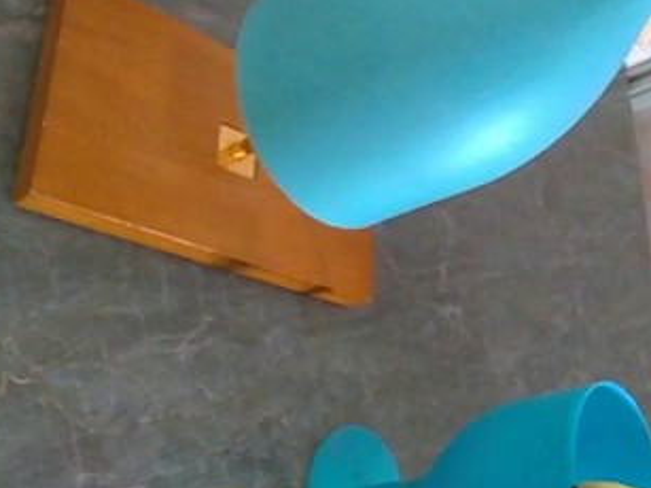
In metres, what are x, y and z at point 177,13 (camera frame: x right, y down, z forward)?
(-0.082, -0.129, 0.474)

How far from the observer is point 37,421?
365mm

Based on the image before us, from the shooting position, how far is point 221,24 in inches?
19.55

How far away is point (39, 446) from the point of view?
36.3 cm

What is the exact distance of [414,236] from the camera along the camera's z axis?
0.578m

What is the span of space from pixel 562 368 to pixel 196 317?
362mm

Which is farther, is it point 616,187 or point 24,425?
point 616,187

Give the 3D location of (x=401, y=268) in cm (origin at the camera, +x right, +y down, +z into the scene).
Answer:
(5.2, 1.6, 56.0)

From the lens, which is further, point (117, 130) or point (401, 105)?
point (117, 130)

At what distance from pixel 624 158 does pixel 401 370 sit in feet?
1.546

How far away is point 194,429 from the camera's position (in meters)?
0.417

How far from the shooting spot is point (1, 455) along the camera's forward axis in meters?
0.352

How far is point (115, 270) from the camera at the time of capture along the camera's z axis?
0.409 m

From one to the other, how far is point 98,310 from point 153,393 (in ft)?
0.155

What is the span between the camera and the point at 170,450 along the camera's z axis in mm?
406

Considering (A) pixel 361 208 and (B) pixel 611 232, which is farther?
(B) pixel 611 232

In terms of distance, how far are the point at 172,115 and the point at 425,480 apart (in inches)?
8.92
